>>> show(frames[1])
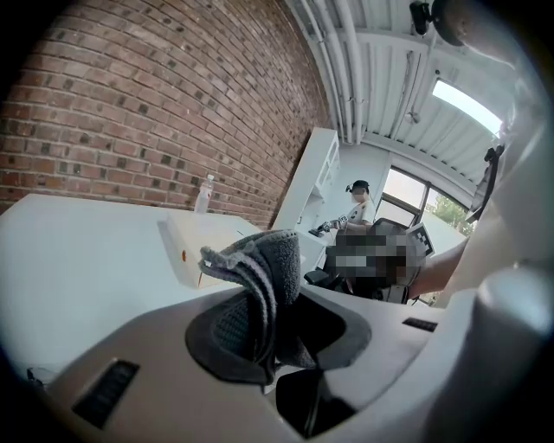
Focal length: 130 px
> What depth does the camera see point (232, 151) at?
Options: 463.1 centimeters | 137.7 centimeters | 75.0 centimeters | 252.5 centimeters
75.0 centimeters
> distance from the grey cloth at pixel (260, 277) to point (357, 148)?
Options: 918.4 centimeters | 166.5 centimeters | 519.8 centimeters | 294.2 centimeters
294.2 centimeters
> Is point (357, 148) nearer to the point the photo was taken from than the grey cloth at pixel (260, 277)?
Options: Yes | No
No
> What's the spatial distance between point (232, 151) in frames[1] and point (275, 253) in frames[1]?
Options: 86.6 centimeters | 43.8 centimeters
86.6 centimeters
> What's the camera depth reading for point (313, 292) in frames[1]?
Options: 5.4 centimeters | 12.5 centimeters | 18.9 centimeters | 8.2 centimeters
8.2 centimeters
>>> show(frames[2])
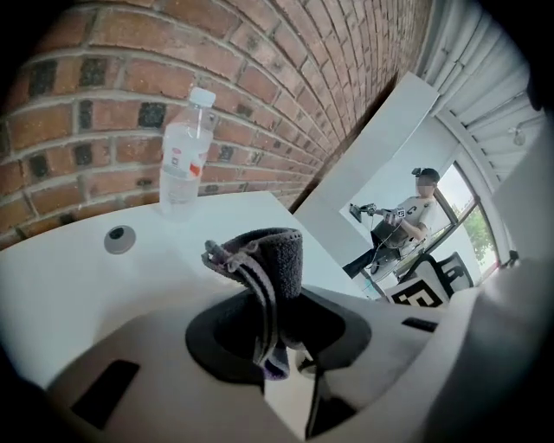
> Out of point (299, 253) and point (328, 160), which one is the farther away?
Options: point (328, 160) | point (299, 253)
point (328, 160)
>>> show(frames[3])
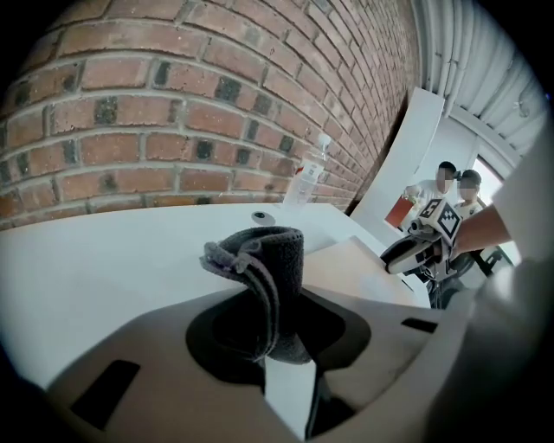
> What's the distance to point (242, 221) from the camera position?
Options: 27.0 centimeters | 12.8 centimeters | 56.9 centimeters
27.0 centimeters
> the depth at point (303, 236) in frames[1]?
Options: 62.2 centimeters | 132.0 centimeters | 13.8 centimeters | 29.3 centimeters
132.0 centimeters
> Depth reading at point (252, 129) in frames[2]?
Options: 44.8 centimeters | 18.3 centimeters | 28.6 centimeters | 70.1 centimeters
28.6 centimeters
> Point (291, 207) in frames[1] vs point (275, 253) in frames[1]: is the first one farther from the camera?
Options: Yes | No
Yes
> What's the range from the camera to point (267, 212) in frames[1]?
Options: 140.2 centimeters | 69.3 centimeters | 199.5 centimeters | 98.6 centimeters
140.2 centimeters
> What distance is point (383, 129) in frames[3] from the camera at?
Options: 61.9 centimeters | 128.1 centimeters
61.9 centimeters
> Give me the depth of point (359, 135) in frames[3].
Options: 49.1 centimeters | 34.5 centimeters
49.1 centimeters
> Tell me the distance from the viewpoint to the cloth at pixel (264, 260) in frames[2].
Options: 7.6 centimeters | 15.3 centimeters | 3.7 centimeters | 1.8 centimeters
7.6 centimeters
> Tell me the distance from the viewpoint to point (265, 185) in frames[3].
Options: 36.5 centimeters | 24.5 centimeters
36.5 centimeters
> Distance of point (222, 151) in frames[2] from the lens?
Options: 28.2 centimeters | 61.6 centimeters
28.2 centimeters
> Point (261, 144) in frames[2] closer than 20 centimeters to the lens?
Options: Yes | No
No
